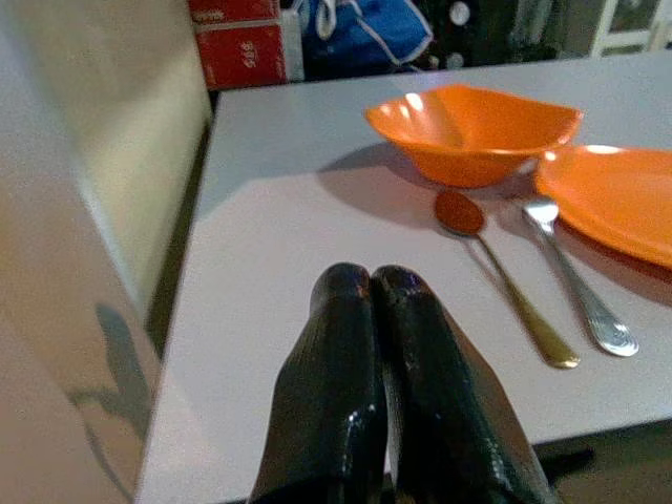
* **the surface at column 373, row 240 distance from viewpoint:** 35 cm.
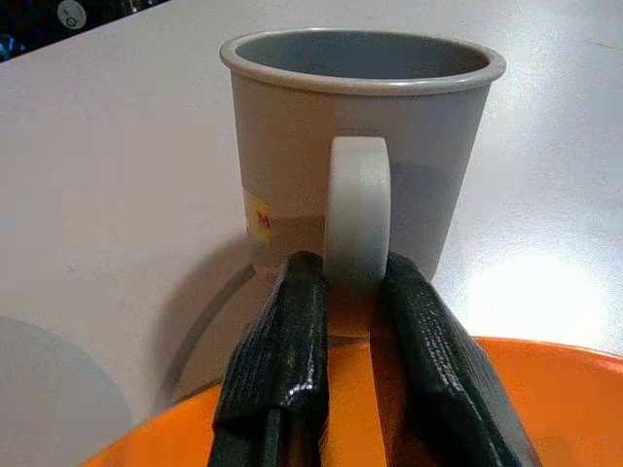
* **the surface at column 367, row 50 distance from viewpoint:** 15 cm.
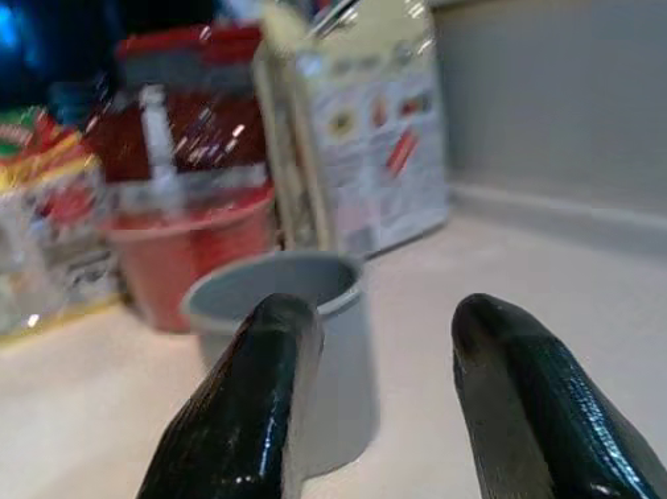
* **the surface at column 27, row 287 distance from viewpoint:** 41 cm.
